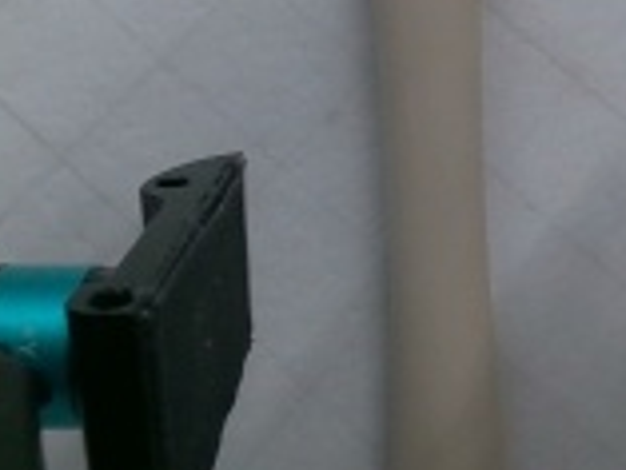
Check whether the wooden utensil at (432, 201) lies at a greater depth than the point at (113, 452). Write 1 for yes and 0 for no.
1
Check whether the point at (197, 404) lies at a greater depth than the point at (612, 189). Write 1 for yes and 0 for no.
0
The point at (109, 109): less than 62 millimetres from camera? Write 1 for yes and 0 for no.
0
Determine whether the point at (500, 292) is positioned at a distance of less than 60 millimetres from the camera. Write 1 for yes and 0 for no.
0
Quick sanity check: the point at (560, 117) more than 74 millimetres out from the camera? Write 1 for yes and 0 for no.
1
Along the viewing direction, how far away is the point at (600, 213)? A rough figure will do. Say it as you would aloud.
one hundred nineteen millimetres
